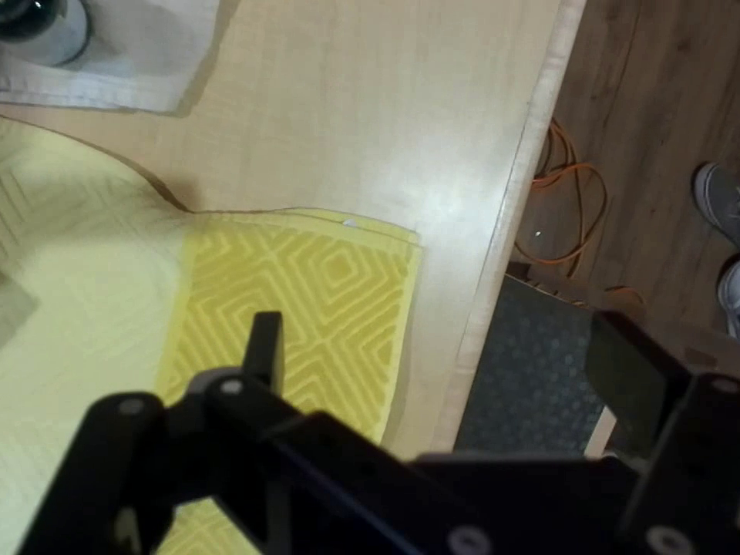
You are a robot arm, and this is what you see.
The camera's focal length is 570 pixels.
Quick one: depth of the point at (406, 207) (centimeters)? A rough figure will do. Reply in plain English. 42 centimeters from the camera.
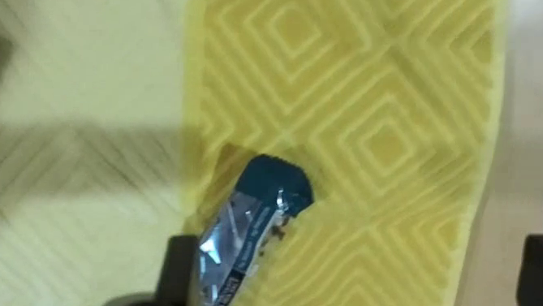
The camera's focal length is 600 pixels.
Quick one: depth of the point at (62, 94) (centimeters)? A rough figure will do. Reply in plain English. 31 centimeters from the camera.
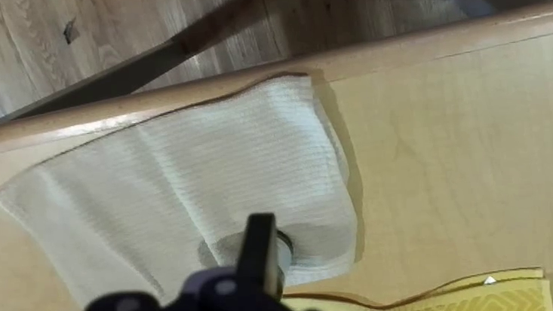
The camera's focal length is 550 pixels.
Quick one: depth of the point at (44, 163) (centimeters)? A rough figure will do. Reply in plain English. 59 centimeters from the camera.
